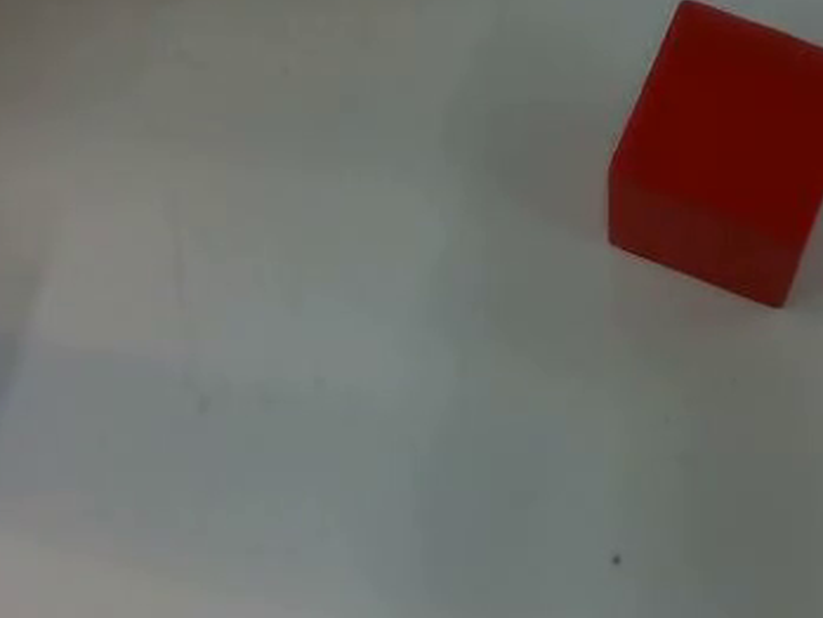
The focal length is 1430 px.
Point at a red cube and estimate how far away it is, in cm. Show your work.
Position in the image: (739, 147)
Edge pixels: (682, 271), (777, 30)
Span in the image = sqrt((777 - 682)^2 + (271 - 30)^2) = 259 px
Real span ≈ 6.3 cm
Depth = focal length * real span / span in the image = 1430 * 6.3 / 259 = 34.8 cm
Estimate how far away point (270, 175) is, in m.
0.38
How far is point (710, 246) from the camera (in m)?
0.35
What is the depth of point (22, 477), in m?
0.36
